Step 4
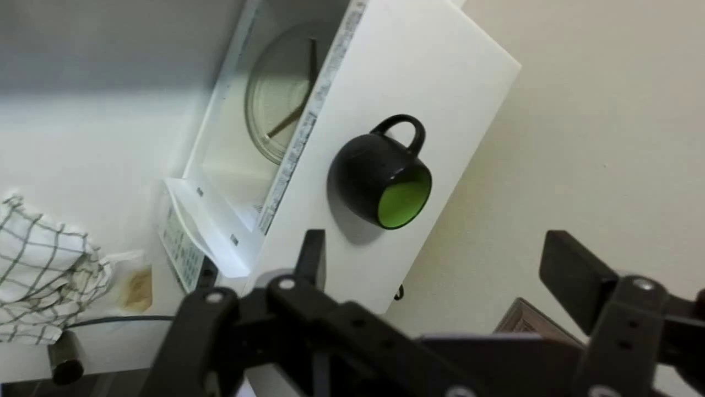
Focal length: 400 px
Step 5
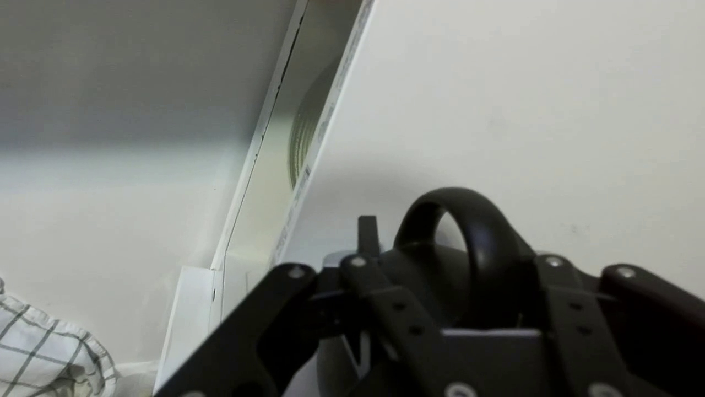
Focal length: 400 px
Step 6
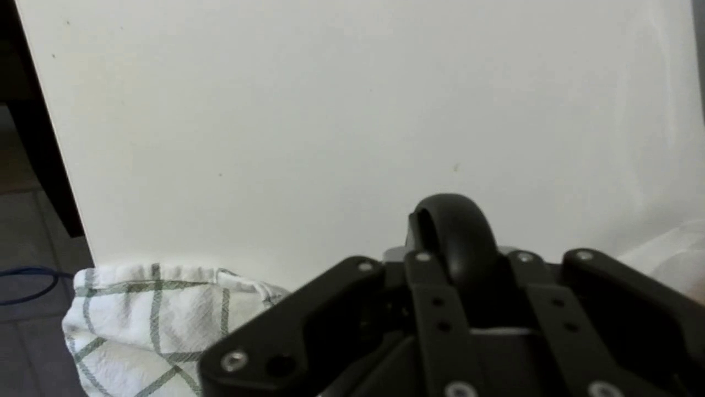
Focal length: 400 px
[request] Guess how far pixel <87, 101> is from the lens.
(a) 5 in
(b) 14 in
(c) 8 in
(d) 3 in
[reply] c
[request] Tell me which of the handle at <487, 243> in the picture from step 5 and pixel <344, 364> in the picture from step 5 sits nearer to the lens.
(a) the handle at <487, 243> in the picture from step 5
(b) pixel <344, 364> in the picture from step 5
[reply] a
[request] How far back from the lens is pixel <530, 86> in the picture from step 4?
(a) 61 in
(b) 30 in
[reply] b
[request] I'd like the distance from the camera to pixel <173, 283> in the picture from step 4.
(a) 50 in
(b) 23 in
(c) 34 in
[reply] c
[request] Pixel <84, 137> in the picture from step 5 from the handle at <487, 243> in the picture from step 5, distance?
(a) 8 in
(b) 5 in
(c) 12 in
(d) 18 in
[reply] d
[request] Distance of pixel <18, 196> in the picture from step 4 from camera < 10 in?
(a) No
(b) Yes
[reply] a
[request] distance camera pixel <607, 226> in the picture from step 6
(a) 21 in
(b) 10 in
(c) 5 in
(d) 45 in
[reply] b
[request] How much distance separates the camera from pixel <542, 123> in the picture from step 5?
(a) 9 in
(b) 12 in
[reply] a
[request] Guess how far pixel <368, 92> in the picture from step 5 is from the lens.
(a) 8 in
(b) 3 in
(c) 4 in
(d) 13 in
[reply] a
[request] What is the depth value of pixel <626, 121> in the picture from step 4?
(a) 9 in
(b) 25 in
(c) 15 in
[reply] b
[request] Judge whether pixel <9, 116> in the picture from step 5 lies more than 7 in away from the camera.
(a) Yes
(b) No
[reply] a
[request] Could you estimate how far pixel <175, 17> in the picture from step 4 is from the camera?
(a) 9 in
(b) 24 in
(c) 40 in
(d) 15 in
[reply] b
